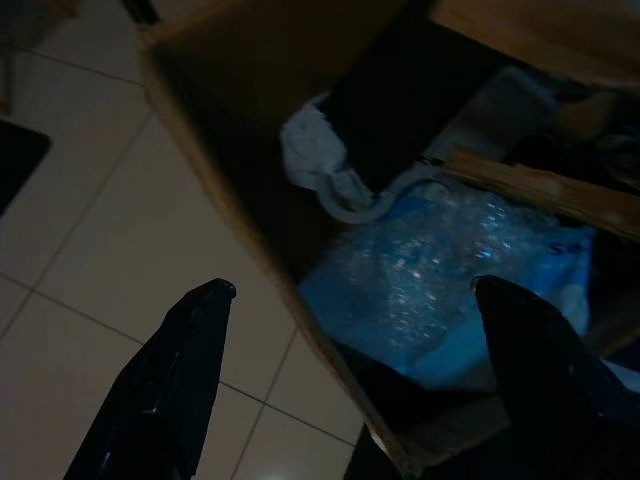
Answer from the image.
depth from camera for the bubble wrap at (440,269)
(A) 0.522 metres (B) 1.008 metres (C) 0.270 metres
(C) 0.270 metres
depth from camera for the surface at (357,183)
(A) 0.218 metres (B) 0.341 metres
(B) 0.341 metres
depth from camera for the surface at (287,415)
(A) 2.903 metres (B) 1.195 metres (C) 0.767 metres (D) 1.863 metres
(C) 0.767 metres
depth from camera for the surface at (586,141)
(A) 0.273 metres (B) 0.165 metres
(A) 0.273 metres
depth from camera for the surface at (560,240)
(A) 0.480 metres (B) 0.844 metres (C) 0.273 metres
(C) 0.273 metres
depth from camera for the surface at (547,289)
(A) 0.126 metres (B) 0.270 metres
(B) 0.270 metres
